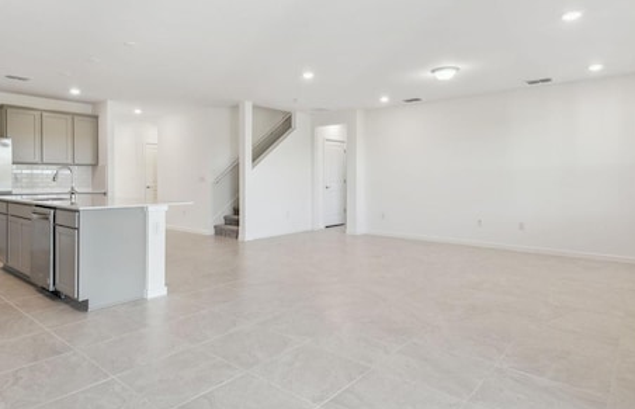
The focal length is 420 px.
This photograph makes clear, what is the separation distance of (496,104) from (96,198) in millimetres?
6184

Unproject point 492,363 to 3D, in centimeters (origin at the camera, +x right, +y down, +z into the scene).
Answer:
(109, 99, 273)

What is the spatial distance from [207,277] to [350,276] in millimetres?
1690

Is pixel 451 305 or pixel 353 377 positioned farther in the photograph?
pixel 451 305

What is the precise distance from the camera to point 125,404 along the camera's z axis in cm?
212

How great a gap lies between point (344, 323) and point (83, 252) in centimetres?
229

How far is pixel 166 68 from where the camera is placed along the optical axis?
5.17m

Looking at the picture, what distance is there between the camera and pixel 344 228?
31.4 ft

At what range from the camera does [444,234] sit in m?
7.72

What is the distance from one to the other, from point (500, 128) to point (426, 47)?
124 inches

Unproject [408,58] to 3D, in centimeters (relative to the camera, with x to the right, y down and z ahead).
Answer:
(106, -172, 489)

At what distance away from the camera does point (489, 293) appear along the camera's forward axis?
439 centimetres

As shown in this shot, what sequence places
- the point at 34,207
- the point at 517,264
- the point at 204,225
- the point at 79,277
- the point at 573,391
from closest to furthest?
the point at 573,391, the point at 79,277, the point at 34,207, the point at 517,264, the point at 204,225

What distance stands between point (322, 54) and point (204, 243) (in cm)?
407

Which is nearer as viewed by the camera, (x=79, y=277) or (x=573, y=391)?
(x=573, y=391)

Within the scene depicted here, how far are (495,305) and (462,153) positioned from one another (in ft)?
13.2

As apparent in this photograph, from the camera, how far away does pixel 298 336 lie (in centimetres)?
309

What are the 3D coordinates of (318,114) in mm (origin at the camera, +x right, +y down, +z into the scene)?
(0, -1978, 9039)

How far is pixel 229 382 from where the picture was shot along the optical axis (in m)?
2.37

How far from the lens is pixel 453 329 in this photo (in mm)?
3315

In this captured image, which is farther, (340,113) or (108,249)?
(340,113)

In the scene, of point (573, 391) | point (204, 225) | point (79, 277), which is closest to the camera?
point (573, 391)

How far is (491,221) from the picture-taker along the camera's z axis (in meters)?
7.17
